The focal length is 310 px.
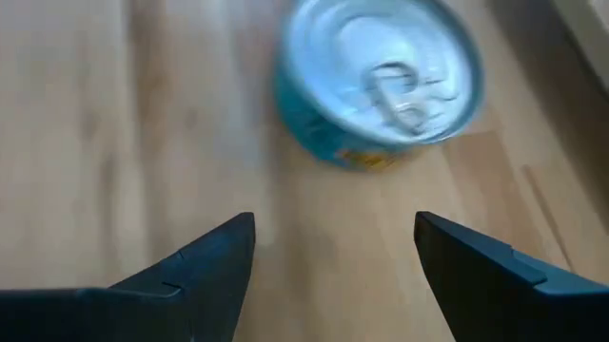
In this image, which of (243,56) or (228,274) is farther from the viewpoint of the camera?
(243,56)

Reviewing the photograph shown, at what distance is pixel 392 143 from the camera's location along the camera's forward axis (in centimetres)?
10.9

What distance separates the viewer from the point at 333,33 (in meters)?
0.119

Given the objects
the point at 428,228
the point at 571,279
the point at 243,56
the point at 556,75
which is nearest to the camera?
the point at 571,279

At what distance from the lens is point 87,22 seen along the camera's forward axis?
0.129m

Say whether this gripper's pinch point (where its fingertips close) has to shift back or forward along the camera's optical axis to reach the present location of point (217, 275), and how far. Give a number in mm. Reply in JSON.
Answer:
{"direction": "back", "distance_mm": 36}

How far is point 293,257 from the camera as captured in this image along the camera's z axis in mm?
117

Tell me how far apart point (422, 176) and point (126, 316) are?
0.129 m

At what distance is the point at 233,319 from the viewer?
0.085m

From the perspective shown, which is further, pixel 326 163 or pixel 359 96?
pixel 326 163

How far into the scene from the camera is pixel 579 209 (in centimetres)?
16.0

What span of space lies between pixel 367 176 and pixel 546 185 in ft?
0.332

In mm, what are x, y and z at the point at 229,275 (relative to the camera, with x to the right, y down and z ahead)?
(-21, 27, 80)

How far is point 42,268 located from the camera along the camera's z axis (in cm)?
9.7

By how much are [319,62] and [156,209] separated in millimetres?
80

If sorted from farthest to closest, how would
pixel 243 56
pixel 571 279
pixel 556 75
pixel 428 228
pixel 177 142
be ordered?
pixel 556 75, pixel 243 56, pixel 177 142, pixel 428 228, pixel 571 279

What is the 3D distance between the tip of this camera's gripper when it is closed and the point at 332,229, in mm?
16

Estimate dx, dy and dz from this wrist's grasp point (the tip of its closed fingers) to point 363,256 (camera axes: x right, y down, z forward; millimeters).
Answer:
(11, 16, 15)

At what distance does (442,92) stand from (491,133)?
0.208 feet

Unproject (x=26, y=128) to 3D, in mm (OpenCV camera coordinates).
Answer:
(-102, -15, 110)

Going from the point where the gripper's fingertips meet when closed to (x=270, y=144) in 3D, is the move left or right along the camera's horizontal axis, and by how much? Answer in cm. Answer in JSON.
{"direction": "left", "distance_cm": 2.8}

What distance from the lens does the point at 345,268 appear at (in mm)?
121

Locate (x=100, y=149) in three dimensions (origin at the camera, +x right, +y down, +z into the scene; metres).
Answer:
(-0.078, -0.008, 0.113)

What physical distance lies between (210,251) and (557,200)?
174mm

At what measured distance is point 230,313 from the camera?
8.2 cm

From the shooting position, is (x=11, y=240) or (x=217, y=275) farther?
(x=11, y=240)

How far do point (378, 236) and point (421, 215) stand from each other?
0.029m
